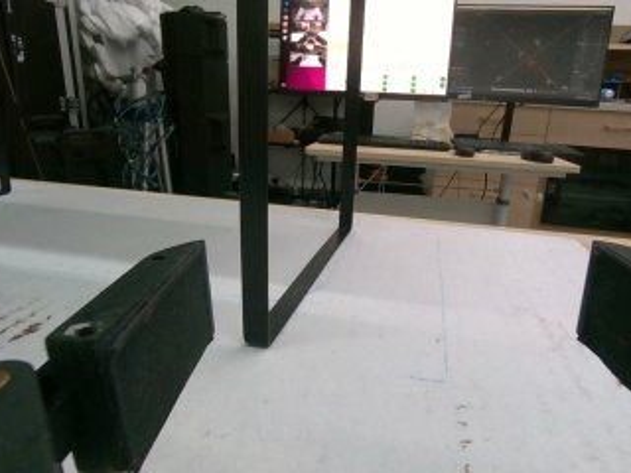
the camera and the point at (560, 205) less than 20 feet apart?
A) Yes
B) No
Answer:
A) Yes
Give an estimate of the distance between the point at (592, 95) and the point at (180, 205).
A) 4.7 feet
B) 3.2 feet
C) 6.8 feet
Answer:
A) 4.7 feet
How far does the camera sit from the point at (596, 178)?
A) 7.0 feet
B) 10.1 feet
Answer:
A) 7.0 feet
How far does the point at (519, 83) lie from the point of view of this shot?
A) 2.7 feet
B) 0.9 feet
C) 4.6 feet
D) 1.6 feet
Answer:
C) 4.6 feet
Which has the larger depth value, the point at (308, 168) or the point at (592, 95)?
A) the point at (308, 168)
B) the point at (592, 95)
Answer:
A) the point at (308, 168)
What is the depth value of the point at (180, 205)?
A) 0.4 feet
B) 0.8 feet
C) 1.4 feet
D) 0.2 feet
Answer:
C) 1.4 feet
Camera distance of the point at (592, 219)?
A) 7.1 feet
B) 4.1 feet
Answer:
A) 7.1 feet
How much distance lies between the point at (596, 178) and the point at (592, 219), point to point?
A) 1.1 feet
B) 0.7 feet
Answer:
B) 0.7 feet
